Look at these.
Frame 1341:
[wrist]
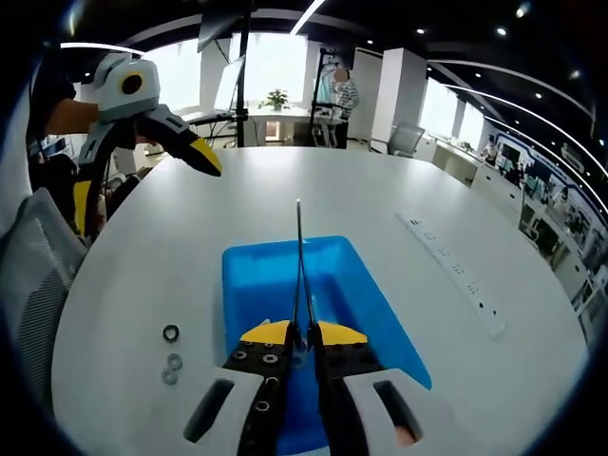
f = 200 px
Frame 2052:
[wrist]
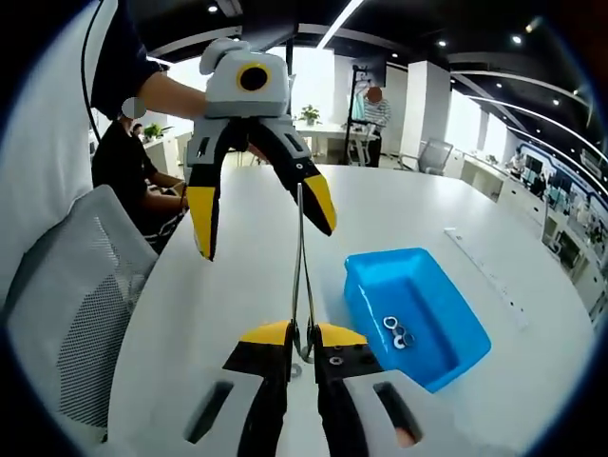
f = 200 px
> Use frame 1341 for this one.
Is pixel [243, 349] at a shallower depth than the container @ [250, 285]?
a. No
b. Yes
b.
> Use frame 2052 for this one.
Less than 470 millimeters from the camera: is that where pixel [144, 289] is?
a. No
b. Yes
b.
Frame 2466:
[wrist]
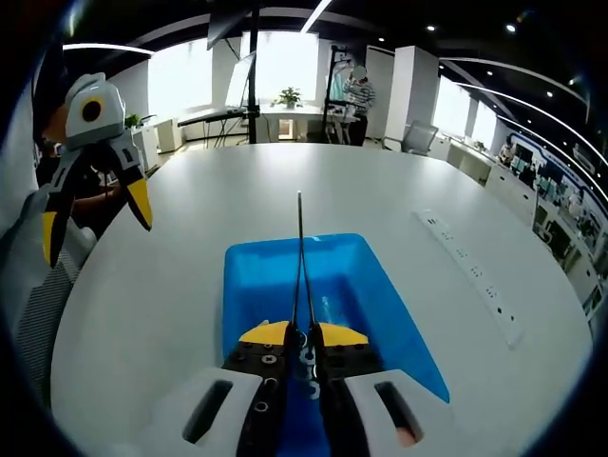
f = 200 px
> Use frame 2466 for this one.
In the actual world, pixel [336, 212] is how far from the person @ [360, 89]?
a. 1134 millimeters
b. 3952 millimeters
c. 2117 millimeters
c.
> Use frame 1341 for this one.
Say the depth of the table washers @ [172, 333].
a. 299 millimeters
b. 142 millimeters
b.
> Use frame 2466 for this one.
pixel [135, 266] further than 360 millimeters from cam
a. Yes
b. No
b.
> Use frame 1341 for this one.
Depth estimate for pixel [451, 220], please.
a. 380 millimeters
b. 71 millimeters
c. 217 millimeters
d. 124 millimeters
a.
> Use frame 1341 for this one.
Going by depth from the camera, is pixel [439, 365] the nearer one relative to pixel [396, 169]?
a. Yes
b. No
a.
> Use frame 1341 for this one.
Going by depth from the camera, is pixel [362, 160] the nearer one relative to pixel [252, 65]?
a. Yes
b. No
a.
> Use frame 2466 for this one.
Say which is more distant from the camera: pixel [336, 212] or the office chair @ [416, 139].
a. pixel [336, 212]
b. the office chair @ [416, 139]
b.
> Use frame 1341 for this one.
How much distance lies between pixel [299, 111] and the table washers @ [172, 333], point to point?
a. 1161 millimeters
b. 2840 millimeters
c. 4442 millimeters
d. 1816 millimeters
b.
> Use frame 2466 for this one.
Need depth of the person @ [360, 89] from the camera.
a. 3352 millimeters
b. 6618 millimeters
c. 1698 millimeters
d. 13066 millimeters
c.
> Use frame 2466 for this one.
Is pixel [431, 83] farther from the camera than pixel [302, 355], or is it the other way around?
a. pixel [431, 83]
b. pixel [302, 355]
a.
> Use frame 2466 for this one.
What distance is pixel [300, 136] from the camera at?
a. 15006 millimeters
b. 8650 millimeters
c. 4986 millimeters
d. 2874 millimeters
d.
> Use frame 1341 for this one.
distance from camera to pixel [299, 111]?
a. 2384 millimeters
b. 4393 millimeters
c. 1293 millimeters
a.
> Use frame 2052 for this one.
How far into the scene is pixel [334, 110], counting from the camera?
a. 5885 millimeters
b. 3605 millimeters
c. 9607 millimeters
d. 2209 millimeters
b.
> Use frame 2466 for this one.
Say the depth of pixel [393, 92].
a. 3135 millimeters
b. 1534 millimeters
a.
